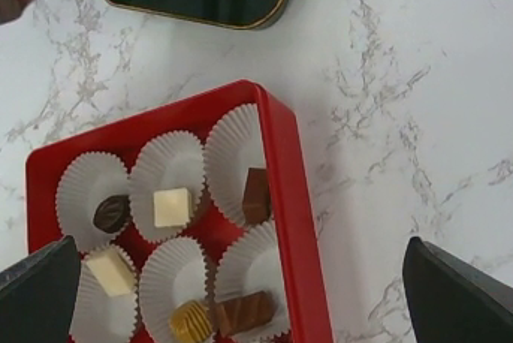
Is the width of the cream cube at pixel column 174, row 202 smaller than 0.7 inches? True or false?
false
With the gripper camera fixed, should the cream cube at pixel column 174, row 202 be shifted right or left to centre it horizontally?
right
